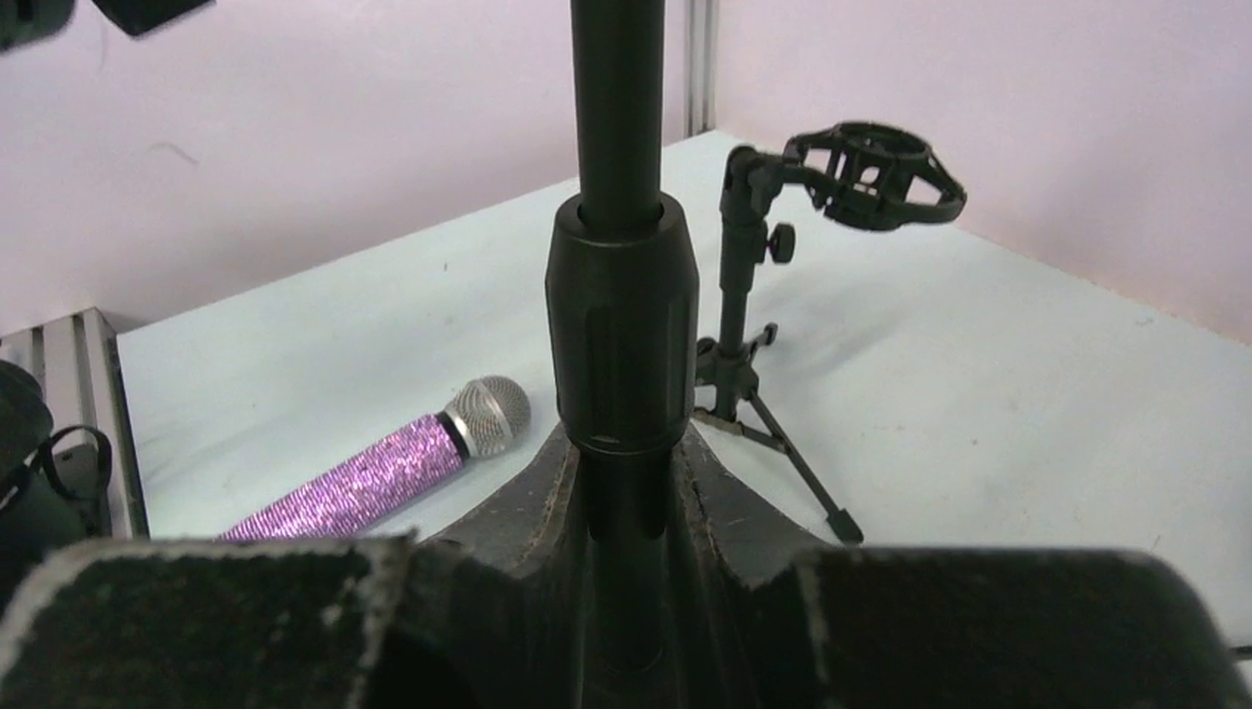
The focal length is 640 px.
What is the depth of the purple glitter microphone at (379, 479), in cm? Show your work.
Actual size: about 3.8 cm
Endpoints: (363, 452), (396, 506)
Apparent size = sqrt((396 - 363)^2 + (506 - 452)^2) = 63 px
Distance = focal length * actual size / apparent size = 640 * 3.8 / 63 = 38.6 cm
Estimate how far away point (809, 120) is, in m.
0.74
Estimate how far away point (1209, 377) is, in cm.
45.4
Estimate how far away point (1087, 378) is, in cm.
45.9
